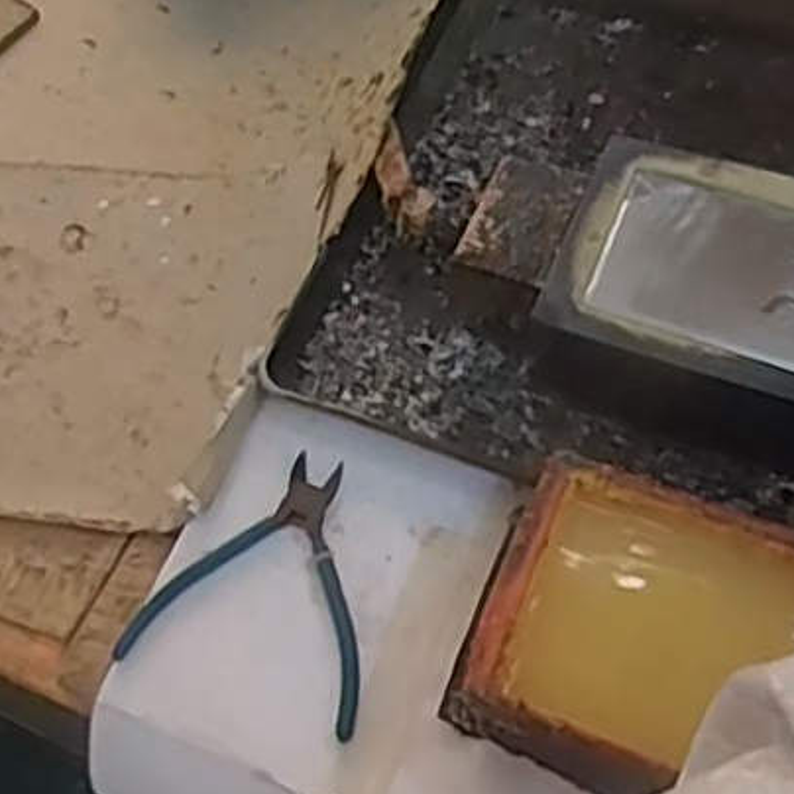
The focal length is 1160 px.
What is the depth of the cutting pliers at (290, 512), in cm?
60.1
